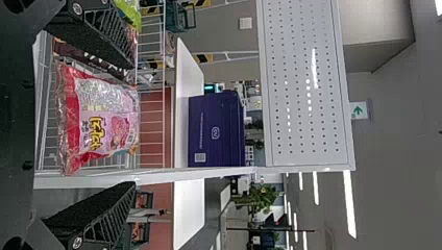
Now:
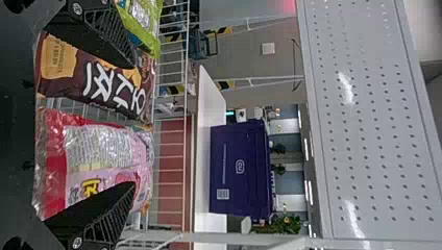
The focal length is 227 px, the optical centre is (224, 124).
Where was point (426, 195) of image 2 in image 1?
[336, 134]
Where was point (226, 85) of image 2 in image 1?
[204, 59]
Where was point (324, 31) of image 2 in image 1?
[275, 11]
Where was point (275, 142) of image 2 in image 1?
[254, 117]
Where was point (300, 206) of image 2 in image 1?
[277, 179]
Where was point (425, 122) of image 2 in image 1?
[341, 83]
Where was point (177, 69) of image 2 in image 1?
[156, 39]
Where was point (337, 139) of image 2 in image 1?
[280, 95]
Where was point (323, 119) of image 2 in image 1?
[271, 81]
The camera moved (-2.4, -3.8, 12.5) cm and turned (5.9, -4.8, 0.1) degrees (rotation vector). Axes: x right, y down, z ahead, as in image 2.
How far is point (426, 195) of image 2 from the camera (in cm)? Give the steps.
In image 1: (336, 134)
Lens distortion: small
Without the rotation = (336, 134) rotated by (-5.9, 4.8, -0.1) degrees = (362, 158)
Parallax in x = 362 - 426 = -64 px
Pixels from centre = 362 - 224 = 138 px
Depth = (focal length * move right - pixels from centre * move ahead) / parallax = (227 * (-2.4) - 138 * 12.5) / (-64) = (-544.8 - 1725) / (-64) = -2269.8 / (-64) = 35.5 cm
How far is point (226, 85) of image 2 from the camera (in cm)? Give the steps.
In image 1: (204, 59)
Lens distortion: small
Without the rotation = (204, 59) rotated by (-5.9, 4.8, -0.1) degrees = (223, 84)
Parallax in x = 223 - 226 = -3 px, too small to triangulate
Depth ≈ 226.2 cm
